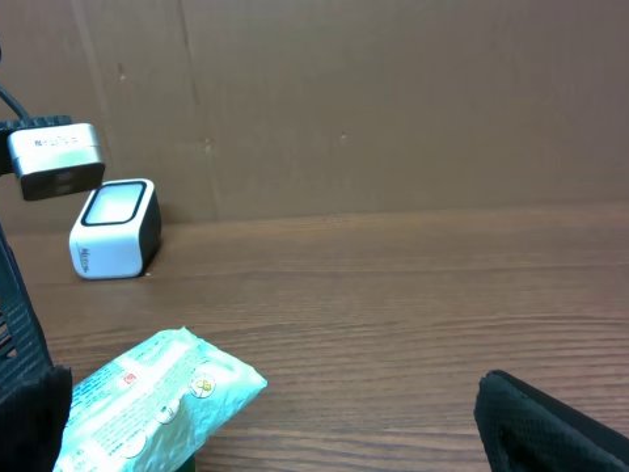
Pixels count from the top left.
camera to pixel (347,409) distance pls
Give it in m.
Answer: About 0.314 metres.
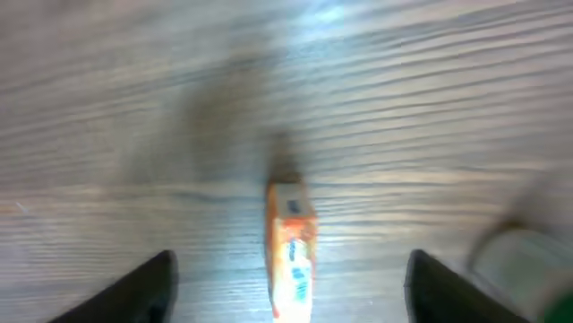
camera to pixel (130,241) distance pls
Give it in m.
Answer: About 0.213 metres.
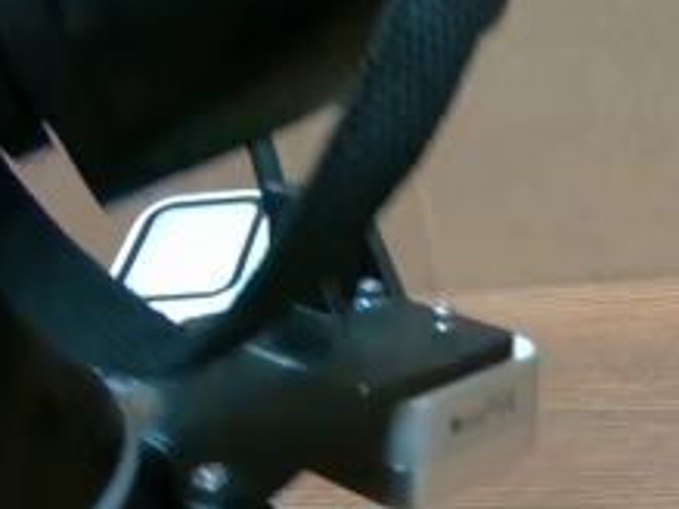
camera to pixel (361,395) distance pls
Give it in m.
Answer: About 0.183 metres.
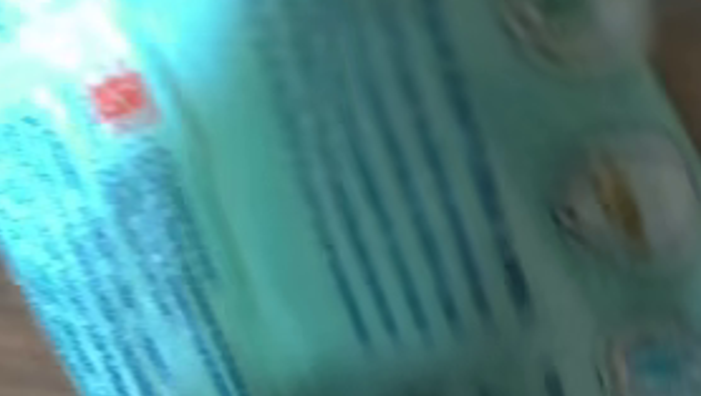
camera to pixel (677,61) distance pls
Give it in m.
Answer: About 0.088 metres.
